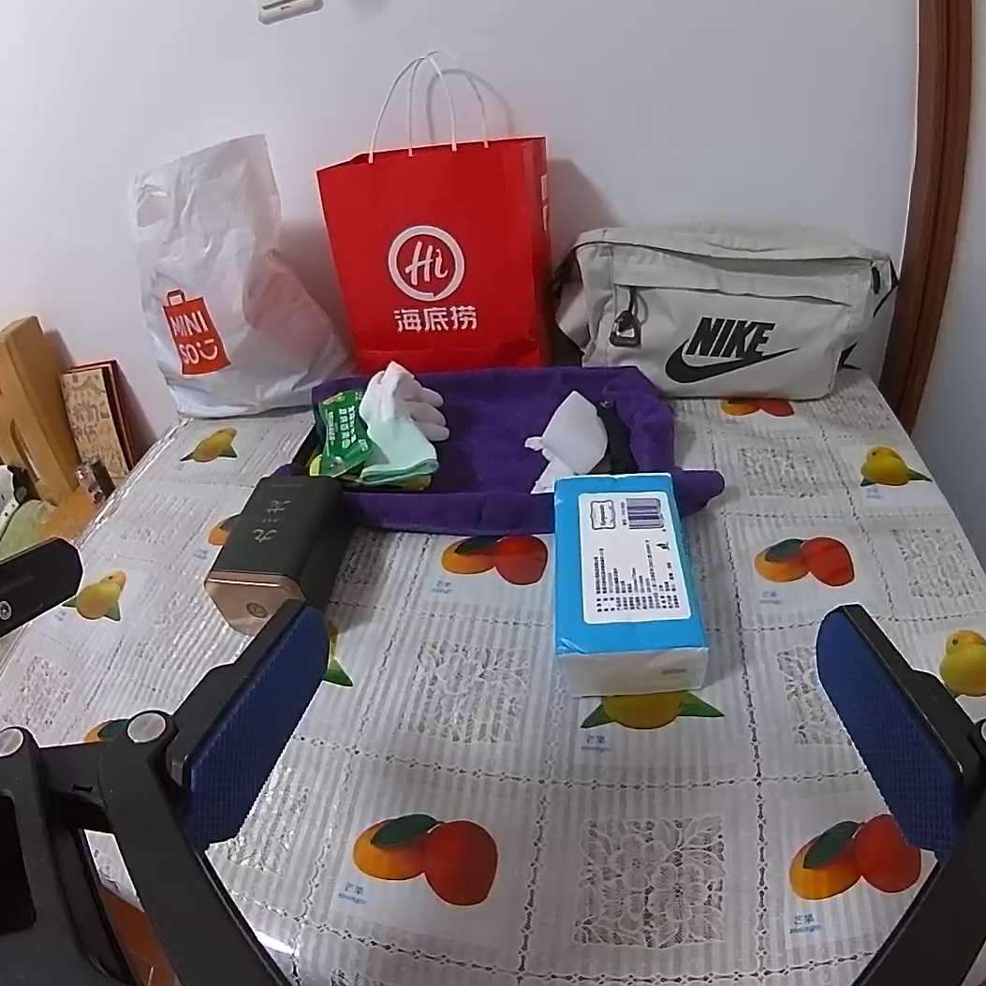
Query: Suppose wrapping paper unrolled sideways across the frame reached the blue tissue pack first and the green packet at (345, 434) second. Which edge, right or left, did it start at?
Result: Right.
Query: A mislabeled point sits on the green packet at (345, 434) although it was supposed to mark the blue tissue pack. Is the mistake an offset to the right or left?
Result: Left.
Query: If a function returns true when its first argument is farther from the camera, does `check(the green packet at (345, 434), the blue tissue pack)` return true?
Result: Yes.
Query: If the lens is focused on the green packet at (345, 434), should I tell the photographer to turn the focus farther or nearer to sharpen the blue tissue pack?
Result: Nearer.
